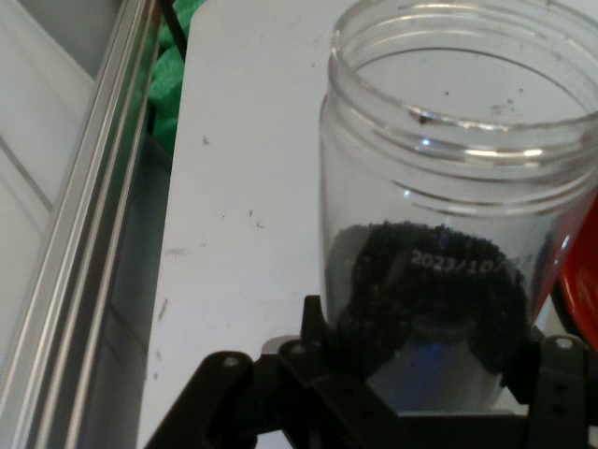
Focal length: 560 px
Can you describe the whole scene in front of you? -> An open, see-through jar with some dark, grainy contents stands at my black gripper, over a white surface scattered with small dark bits. Part of a shiny red object shows at the right edge. On the left there is a metallic rail, with something green behind it near the top.
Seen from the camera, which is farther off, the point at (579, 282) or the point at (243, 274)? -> the point at (243, 274)
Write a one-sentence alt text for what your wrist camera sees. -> A black robot gripper is positioned at an open, clear jar holding dark, granular material.
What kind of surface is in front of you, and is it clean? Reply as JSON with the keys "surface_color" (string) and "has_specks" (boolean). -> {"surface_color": "white", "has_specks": true}
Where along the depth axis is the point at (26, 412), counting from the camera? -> 0.467 m
